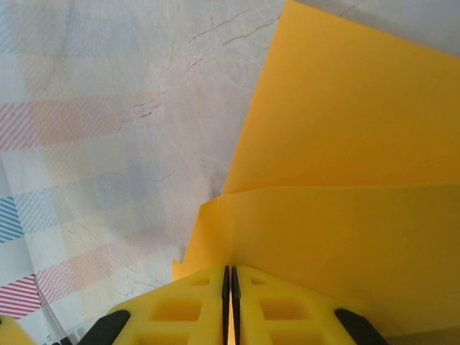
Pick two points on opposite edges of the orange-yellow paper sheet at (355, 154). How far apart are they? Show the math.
Physical size ≈ 5.8 cm
Edges: (318, 290), (388, 35)
Apparent size = √((388 − 318)² + (290 − 35)²) = 264 px
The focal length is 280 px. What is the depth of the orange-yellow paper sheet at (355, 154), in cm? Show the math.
Depth = focal length × physical size ÷ apparent size = 280 × 5.8 ÷ 264 = 6.2 cm
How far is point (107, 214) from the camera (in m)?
0.173
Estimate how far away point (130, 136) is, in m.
0.127
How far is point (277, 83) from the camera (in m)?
0.066
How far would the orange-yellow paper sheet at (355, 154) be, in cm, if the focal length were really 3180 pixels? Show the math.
Depth = focal length × physical size ÷ apparent size = 3180 × 5.8 ÷ 264 = 69.9 cm
